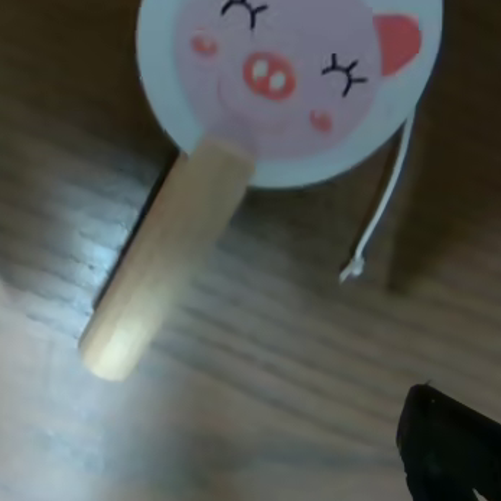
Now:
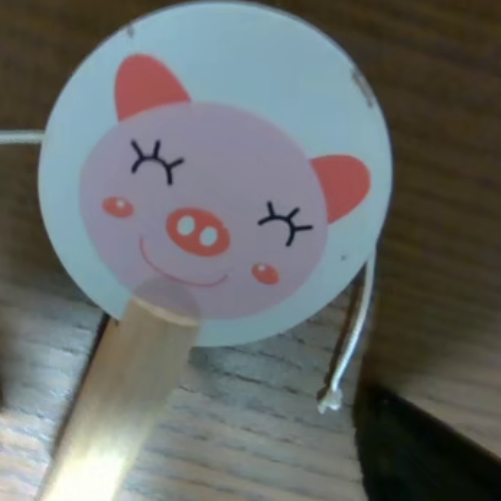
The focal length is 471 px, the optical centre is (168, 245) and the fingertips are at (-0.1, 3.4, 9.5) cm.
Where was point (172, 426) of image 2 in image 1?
[206, 287]
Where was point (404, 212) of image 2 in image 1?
[442, 91]
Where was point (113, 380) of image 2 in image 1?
[175, 211]
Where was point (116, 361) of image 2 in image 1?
[180, 194]
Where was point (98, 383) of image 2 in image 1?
[162, 214]
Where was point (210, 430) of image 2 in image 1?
[238, 295]
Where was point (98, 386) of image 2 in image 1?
[161, 217]
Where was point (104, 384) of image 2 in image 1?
[167, 215]
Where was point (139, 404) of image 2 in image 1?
[193, 237]
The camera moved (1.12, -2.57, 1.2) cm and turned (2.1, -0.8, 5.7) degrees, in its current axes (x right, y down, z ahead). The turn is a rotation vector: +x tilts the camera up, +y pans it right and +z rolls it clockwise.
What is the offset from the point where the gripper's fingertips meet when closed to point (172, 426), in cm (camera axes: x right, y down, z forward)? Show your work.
Same point in image 1: (206, 287)
Lens distortion: small
With the camera's turn undone = (206, 287) rotated by (-2.1, 0.8, -5.7) degrees = (218, 300)
Parallax in y = 300 - 426 = -126 px
Pixels from centre = 300 - 245 = 55 px
Depth = (focal length · move down - pixels from centre · move ahead) / parallax = (471 · (-2.57) - 55 · 1.2) / (-126) = (-1210.47 - 66) / (-126) = -1276.47 / (-126) = 10.1 cm
Right of the camera = (x - centre x) · depth / focal length = (172 - 168) · 10.1 / 471 = 0.1 cm
Down from the camera = (y - centre y) · depth / focal length = (426 - 245) · 10.1 / 471 = 3.9 cm
Offset = (right, down, depth) - fingertips = (0.1, 3.9, 10.1) - (-0.1, 3.4, 9.5) = (0.2, 0.5, 0.6) cm
Between the fingers? yes
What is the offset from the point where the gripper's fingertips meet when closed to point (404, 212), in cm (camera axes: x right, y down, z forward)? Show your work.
Same point in image 1: (442, 91)
Lens distortion: small
With the camera's turn undone = (442, 91) rotated by (-2.1, 0.8, -5.7) degrees = (432, 82)
Parallax in y = 82 - 212 = -130 px
Pixels from centre = 82 - 245 = -163 px
Depth = (focal length · move down - pixels from centre · move ahead) / parallax = (471 · (-2.57) - (-163) · 1.2) / (-130) = (-1210.47 - (-195.6)) / (-130) = -1014.87 / (-130) = 7.8 cm
Right of the camera = (x - centre x) · depth / focal length = (404 - 168) · 7.8 / 471 = 3.9 cm
Down from the camera = (y - centre y) · depth / focal length = (212 - 245) · 7.8 / 471 = -0.5 cm
Offset = (right, down, depth) - fingertips = (3.9, -0.5, 7.8) - (-0.1, 3.4, 9.5) = (4.0, -3.9, -1.7) cm
Between the fingers? no
